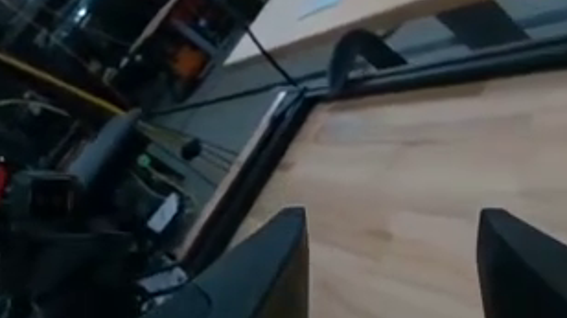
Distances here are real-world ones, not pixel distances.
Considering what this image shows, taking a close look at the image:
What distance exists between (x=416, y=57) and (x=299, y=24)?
0.431 metres

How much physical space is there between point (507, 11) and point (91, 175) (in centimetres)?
89.5

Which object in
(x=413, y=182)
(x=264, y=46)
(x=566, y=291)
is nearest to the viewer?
(x=566, y=291)

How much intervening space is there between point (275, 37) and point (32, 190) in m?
0.597

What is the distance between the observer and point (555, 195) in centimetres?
36.7

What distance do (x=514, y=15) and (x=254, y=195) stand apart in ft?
1.399

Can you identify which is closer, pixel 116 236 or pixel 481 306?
pixel 481 306

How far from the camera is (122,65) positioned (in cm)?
492.4

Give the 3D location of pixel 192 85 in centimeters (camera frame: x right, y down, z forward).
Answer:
(-75.5, -62.4, 506.9)

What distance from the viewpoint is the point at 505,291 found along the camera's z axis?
88mm

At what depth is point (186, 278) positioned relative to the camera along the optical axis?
0.769 meters

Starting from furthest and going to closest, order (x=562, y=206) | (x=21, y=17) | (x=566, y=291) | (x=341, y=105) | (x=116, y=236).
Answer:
1. (x=21, y=17)
2. (x=341, y=105)
3. (x=116, y=236)
4. (x=562, y=206)
5. (x=566, y=291)

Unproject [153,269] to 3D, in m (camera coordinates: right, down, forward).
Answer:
(-0.176, 0.151, 0.847)

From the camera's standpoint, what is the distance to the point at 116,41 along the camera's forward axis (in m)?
4.883

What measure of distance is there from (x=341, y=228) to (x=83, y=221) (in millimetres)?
261

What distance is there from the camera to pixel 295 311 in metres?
0.080

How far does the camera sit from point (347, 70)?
0.726m

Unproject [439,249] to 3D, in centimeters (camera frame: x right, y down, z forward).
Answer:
(11.4, 6.6, 43.1)

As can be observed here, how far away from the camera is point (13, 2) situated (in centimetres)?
469.7

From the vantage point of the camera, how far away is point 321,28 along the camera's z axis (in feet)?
2.911

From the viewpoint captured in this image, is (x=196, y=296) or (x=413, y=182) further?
(x=413, y=182)

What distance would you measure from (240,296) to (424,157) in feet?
1.536

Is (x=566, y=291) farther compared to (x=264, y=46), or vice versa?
(x=264, y=46)
